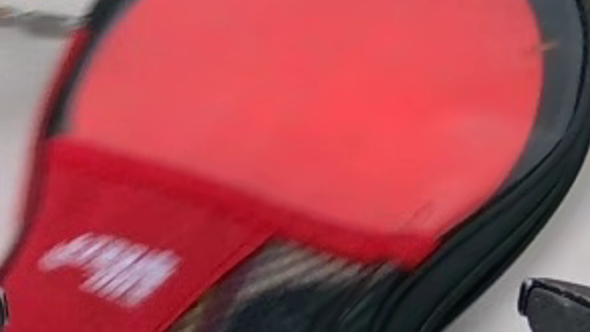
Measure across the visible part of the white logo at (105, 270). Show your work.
Real size ≈ 1.7 cm
Edge pixels: (99, 295), (115, 238)
Size in pixels = √((115 - 99)² + (295 - 238)²) = 59 px
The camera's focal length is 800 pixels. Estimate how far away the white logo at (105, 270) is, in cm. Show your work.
Distance = focal length × real size / size in pixels = 800 × 1.7 / 59 = 23.1 cm
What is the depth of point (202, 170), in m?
0.24
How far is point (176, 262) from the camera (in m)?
0.22
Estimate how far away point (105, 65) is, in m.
0.28
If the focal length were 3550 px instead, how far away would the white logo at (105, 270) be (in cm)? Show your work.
Distance = focal length × real size / size in pixels = 3550 × 1.7 / 59 = 102.3 cm
